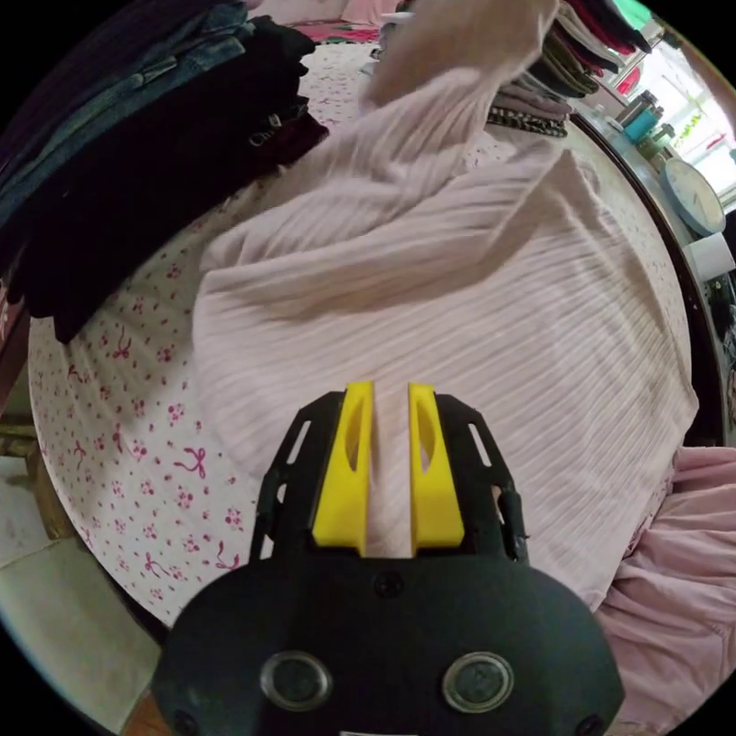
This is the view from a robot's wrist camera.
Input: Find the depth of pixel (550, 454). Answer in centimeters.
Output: Approximately 19.4 centimeters.
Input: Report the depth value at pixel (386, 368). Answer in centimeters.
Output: Close to 20.0 centimeters.
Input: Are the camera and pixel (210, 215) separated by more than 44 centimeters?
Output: No.
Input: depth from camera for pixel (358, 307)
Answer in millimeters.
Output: Maybe 210 millimeters.
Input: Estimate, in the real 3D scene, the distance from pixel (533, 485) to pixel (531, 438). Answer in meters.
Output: It's about 0.046 meters.
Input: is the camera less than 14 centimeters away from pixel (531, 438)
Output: No.
